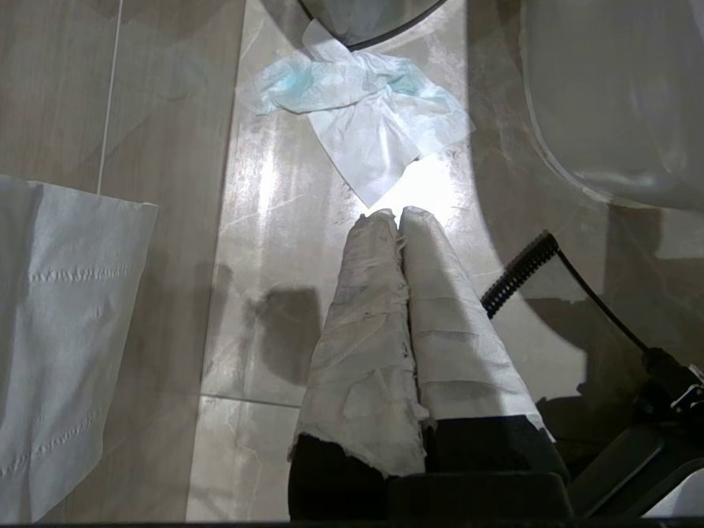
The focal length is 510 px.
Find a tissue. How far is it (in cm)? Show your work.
Location: (387, 117)
Endpoints: (325, 149), (400, 57)
Size in pixels = √((400 - 325)² + (149 - 57)²) = 119 px
Actual size ≈ 14.1 cm
Distance from the camera = focal length × actual size / size in pixels = 510 × 14.1 / 119 = 60.4 cm
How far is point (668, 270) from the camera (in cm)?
61.3
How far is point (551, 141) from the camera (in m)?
0.60
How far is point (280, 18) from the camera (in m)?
0.61
